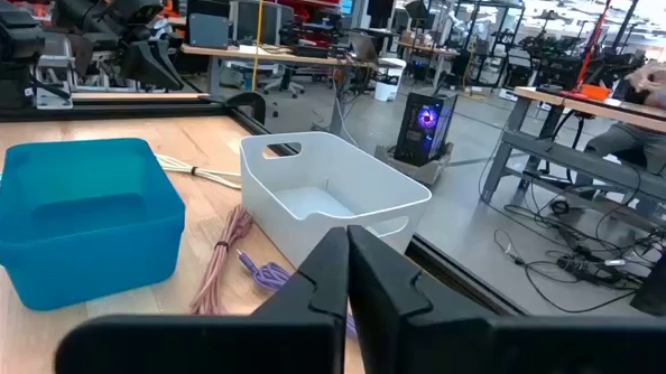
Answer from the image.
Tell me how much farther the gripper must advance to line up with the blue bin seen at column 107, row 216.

24.5 centimeters.

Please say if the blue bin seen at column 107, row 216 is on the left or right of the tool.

Left.

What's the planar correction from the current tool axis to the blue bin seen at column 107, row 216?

Left 22.5 centimeters, down 11.7 centimeters.

